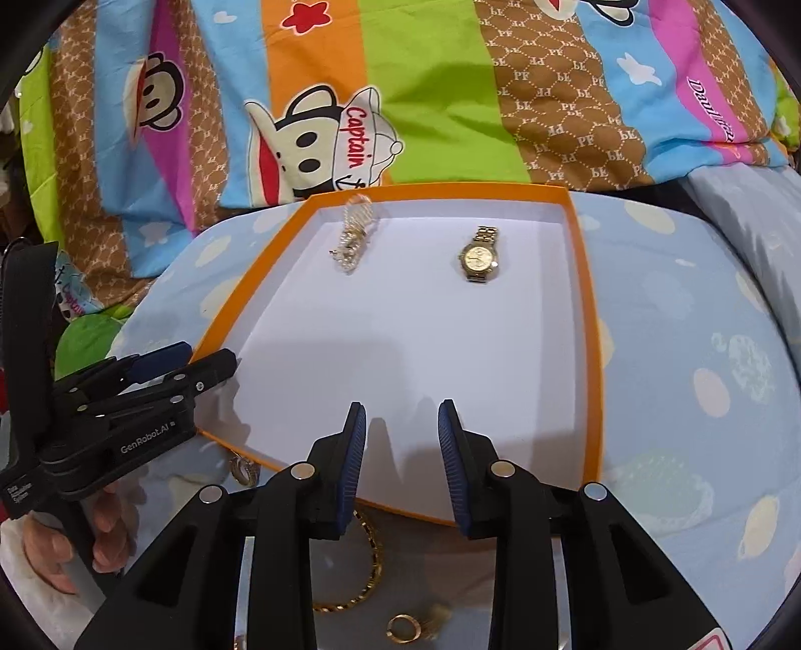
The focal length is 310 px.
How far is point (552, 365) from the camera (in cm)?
13.7
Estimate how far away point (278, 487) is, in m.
0.069
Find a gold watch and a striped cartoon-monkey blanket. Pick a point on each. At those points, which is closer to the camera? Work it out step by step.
Gold watch: pixel (478, 255), depth ≈ 17.9 cm
Striped cartoon-monkey blanket: pixel (426, 90), depth ≈ 27.0 cm
Compare the depths: 17.9 < 27.0
Answer: gold watch
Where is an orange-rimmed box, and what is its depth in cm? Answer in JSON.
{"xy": [592, 351], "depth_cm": 12.3}
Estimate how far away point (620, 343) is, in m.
0.134
